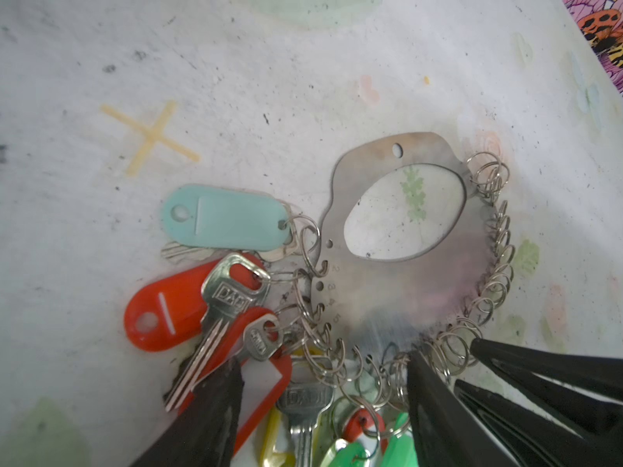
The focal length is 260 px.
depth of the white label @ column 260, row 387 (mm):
103
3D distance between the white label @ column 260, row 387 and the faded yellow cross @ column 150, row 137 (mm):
98
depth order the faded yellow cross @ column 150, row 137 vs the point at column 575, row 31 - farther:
point at column 575, row 31
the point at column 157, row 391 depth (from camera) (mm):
94
